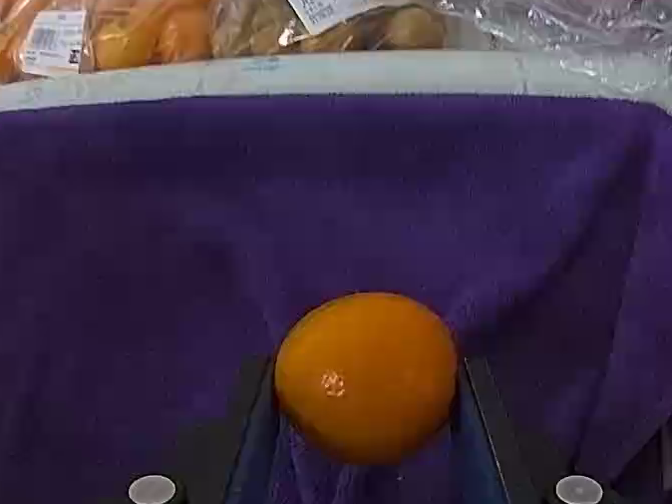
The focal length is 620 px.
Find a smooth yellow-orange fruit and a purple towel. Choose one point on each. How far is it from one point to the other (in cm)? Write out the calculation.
Smooth yellow-orange fruit: at (366, 369), depth ≈ 10.4 cm
Purple towel: at (84, 270), depth ≈ 20.7 cm
Offset across the image ≈ 10.1 cm
Depth offset = 20.7 - 10.4 = 10.3 cm
Straight-line distance = √(offset across the image² + depth offset²) = √(10.1² + 10.3²) = 14.4 cm
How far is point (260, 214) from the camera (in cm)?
20.9
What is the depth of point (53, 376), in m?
0.179
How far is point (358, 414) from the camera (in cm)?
10.2
